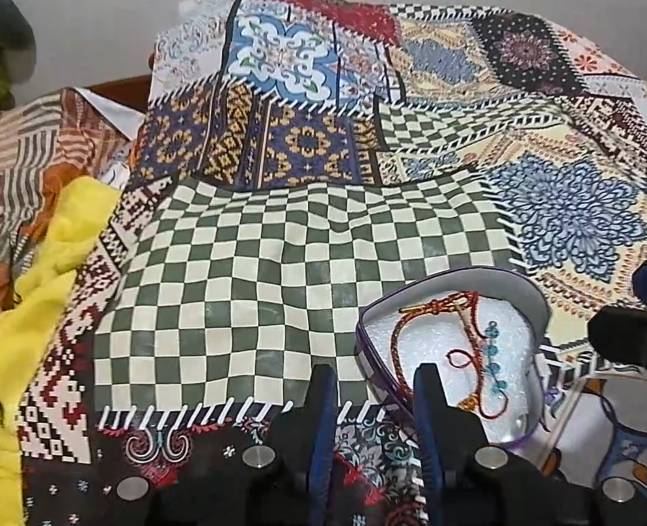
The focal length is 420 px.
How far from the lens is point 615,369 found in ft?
0.59

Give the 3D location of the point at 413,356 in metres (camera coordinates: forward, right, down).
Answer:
(0.190, 0.042, 0.044)

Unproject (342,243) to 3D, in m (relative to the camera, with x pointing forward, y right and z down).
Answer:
(0.262, 0.012, -0.012)

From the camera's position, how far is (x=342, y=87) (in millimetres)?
427

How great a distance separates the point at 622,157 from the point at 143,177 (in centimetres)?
49.9

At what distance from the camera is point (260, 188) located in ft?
1.10

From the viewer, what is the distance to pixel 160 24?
1.11 metres

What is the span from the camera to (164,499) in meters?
0.07

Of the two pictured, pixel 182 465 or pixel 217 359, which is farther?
pixel 217 359

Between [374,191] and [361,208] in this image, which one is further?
[374,191]

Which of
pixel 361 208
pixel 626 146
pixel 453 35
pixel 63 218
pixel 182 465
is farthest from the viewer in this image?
pixel 453 35

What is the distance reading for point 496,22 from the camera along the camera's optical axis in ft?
1.99

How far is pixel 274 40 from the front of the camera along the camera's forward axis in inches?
16.86

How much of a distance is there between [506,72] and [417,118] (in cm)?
25.8

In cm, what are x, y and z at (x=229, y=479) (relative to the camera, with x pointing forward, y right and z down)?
(7.3, -1.9, 4.2)

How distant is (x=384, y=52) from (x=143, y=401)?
20.27 inches

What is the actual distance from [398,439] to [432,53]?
1.849ft

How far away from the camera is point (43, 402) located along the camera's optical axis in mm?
207

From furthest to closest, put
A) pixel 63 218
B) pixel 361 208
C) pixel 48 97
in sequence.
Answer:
pixel 48 97, pixel 63 218, pixel 361 208

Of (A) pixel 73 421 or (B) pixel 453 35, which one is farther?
(B) pixel 453 35

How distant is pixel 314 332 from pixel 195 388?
73 mm

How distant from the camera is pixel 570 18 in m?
1.13
